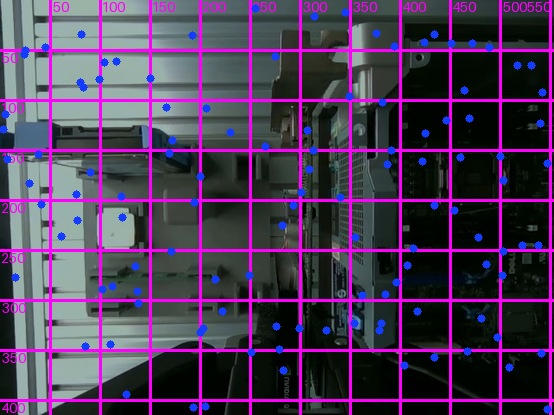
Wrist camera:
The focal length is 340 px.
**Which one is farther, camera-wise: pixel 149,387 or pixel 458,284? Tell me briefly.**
Ranking pixel 149,387 and pixel 458,284 by depth, the farther comes out as pixel 458,284.

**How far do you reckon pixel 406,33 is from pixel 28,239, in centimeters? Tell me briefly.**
From pixel 406,33 to pixel 28,239 it is 45.2 cm.

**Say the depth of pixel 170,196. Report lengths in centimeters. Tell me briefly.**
The distance from the camera to pixel 170,196 is 26.1 cm.

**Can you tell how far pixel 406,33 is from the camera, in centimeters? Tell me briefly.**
Pixel 406,33 sits 23.9 cm from the camera.

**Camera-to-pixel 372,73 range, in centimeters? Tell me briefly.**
From where the picture was taken, pixel 372,73 is about 24.1 cm away.

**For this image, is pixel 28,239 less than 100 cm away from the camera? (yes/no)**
Yes

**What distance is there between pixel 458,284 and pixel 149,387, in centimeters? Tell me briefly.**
The distance of pixel 458,284 from pixel 149,387 is about 40.1 cm.

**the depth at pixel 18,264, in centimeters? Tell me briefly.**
The range from the camera to pixel 18,264 is 40.4 cm.

